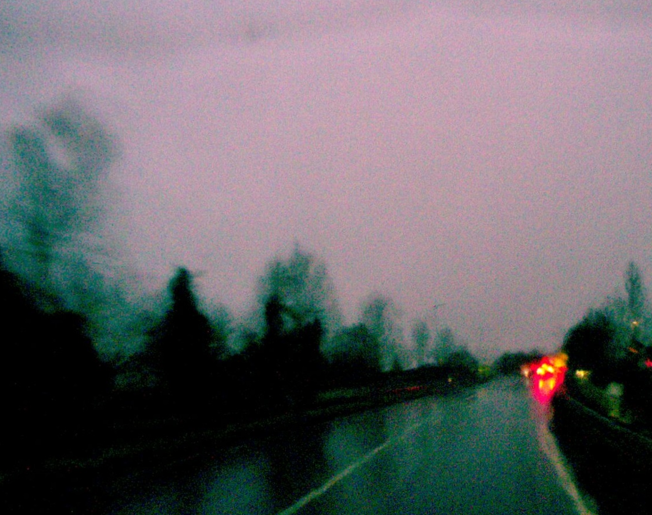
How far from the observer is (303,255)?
2819 centimetres

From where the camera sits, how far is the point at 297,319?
91.6 feet

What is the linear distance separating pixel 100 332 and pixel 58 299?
1483mm

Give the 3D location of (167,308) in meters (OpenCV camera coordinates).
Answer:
(-14.68, 5.24, 60.29)

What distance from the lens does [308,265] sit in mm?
27689

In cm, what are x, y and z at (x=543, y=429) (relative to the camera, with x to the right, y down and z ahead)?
(531, 411, 1283)

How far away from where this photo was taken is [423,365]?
55.1 metres

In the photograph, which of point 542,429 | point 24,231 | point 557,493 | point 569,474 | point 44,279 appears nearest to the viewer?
point 557,493

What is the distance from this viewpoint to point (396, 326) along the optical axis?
41953mm

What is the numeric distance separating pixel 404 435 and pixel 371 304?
29.8 meters

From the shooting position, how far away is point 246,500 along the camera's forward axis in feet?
22.5

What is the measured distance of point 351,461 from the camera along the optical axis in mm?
9364

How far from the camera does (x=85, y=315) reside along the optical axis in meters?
14.5

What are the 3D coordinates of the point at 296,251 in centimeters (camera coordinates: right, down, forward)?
(-123, -17, 2896)

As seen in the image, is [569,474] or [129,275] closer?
[569,474]

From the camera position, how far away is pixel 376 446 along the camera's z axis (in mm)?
10499

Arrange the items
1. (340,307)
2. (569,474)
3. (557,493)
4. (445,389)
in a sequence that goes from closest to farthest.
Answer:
(557,493)
(569,474)
(340,307)
(445,389)

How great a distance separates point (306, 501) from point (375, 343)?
116ft

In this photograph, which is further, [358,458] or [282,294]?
[282,294]

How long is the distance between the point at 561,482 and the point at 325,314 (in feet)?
72.2

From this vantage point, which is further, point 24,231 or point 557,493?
point 24,231

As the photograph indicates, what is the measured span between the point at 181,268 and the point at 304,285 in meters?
36.2

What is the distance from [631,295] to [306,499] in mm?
20426
